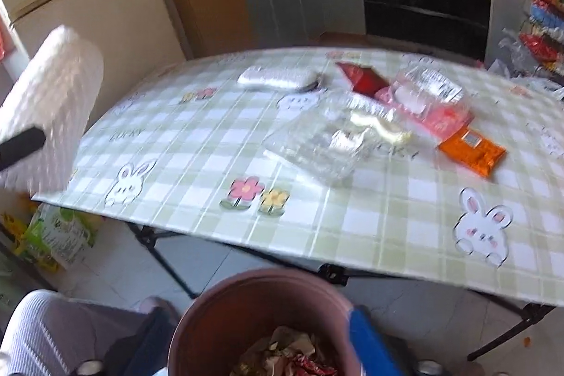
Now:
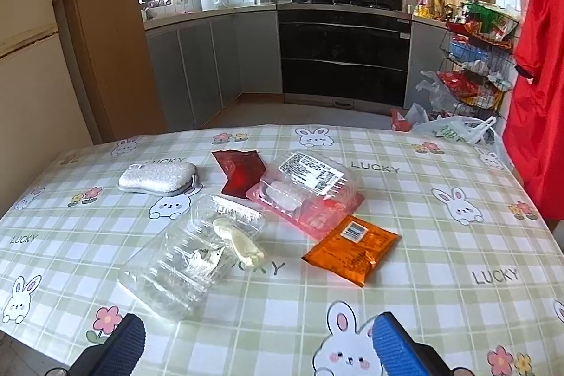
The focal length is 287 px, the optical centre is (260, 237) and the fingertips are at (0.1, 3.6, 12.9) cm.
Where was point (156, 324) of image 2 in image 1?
[303, 191]
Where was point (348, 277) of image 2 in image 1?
[474, 170]
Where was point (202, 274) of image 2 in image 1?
[347, 150]
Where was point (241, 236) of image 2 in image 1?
[383, 122]
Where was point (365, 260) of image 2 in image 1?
[484, 160]
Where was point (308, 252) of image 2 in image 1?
[438, 145]
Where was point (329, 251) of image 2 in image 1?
[455, 148]
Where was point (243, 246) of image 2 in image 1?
[389, 127]
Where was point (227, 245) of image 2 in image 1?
[368, 130]
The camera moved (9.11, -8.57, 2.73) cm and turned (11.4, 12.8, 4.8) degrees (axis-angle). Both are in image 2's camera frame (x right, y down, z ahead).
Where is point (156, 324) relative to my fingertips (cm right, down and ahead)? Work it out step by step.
In image 1: (303, 191)
Lens distortion: too large to triangulate
Depth: about 29.4 cm
Right of the camera: about -11.6 cm
Down from the camera: about 9.7 cm
From the fingertips = (right, down, depth) - fingertips = (-11.6, 9.7, 29.4) - (0.1, 3.6, 12.9) = (-11.7, 6.1, 16.5) cm
Is that point where the fingertips would close? no
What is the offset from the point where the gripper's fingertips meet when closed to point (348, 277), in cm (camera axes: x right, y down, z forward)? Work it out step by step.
In image 1: (474, 170)
Lens distortion: too large to triangulate
Depth: about 30.5 cm
Right of the camera: about 9.9 cm
Down from the camera: about 4.5 cm
From the fingertips = (right, down, depth) - fingertips = (9.9, 4.5, 30.5) - (0.1, 3.6, 12.9) = (9.8, 0.9, 17.6) cm
Is that point where the fingertips would close? no
